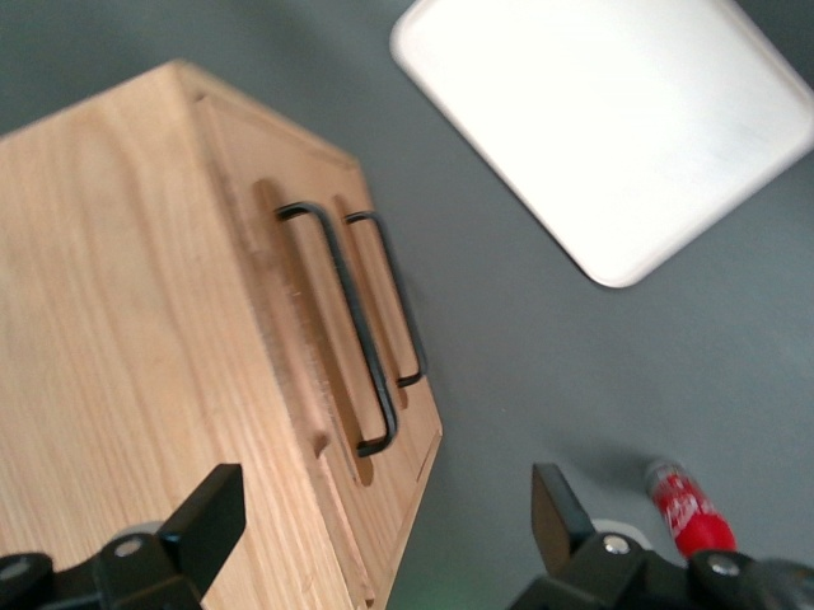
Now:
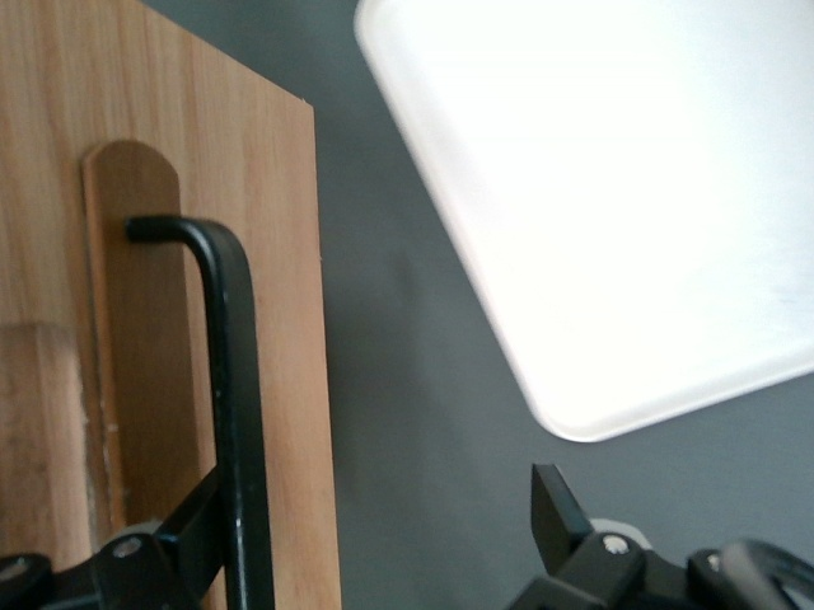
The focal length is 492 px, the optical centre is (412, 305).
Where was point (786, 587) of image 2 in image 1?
on the gripper
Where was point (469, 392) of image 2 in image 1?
[537, 281]
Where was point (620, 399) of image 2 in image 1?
[638, 253]
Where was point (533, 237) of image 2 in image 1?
[555, 163]
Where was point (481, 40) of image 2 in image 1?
[486, 41]
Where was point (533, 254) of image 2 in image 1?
[557, 175]
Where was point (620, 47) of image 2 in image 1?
[580, 28]
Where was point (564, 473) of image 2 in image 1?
[615, 315]
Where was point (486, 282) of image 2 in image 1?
[530, 202]
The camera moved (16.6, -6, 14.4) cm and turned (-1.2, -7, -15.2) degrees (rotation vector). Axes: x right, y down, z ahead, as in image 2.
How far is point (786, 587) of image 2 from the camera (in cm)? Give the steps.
Match in image 1: it moves with the camera, so can't triangulate
Estimated depth ~ 8.7 cm
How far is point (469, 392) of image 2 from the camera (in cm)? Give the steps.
Match in image 1: (537, 281)
Lens distortion: small
Corrected for the turn = (537, 281) rotated by (1.2, 7, 15.2) degrees = (606, 313)
Shift in x = 606 - 469 = 137 px
Pixels from centre = 606 - 412 = 194 px
Depth = (focal length * move right - pixels from centre * move ahead) / shift = (492 * 16.6 - 194 * 14.4) / 137 = (8167.2 - 2793.6) / 137 = 5373.6 / 137 = 39.2 cm
